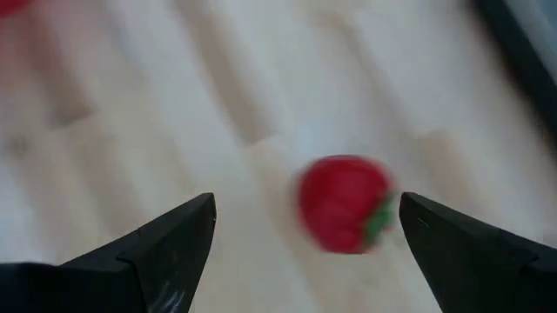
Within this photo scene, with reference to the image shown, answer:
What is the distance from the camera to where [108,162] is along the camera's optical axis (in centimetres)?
23.3

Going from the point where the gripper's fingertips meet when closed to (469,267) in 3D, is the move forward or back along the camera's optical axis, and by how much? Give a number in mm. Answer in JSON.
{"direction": "back", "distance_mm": 37}

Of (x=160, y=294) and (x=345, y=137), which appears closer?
(x=160, y=294)

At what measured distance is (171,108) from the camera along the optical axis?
23.7 cm

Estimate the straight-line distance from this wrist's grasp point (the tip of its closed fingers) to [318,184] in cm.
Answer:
6.7

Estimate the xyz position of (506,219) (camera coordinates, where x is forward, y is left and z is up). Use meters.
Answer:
(0.224, -0.181, -0.049)

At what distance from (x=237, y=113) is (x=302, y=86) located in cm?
5.9

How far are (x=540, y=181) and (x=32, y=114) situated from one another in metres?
0.43

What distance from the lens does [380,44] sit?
0.786 ft

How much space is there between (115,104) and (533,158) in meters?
0.35

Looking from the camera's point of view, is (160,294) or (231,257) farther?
(231,257)

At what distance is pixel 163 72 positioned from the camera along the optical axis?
240 millimetres

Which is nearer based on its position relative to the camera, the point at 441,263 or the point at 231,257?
the point at 441,263

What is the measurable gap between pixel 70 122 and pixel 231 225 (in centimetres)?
16.4

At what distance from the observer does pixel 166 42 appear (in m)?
0.24

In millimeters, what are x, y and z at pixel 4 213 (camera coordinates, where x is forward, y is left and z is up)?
(230, 228, -45)

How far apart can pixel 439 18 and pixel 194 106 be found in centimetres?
22.4

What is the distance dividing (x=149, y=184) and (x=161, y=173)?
0.01 m

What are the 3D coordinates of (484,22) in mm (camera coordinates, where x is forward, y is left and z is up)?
(238, -173, 117)

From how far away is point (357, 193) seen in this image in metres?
0.16

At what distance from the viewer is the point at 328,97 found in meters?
0.24

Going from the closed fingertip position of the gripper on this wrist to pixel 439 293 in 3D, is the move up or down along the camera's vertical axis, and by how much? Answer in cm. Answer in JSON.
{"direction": "down", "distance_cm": 2.2}

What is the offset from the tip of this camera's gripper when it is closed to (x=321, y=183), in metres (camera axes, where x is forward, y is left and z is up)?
(0.064, -0.014, 0.003)

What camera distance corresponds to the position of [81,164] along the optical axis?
23.3 cm

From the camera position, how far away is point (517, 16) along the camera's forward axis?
0.22 m
